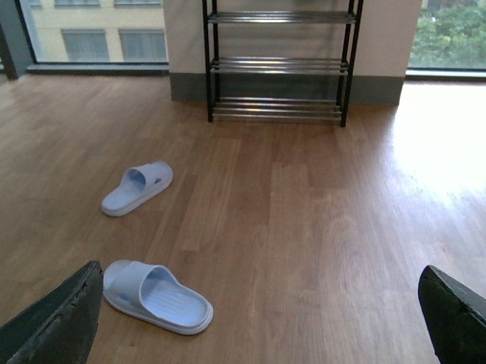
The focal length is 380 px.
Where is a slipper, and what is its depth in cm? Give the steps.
Location: (139, 289)
Endpoints: (148, 321), (167, 270)
Span in pixels = √((167 − 148)² + (321 − 270)²) = 54 px
Actual span ≈ 9.9 cm
Depth = focal length × actual span / span in pixels = 380 × 9.9 / 54 = 69.7 cm
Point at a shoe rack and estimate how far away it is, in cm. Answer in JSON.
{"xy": [331, 107], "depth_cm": 157.4}
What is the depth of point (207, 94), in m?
1.480
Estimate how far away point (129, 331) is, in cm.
68.7
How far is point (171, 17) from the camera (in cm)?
144.7
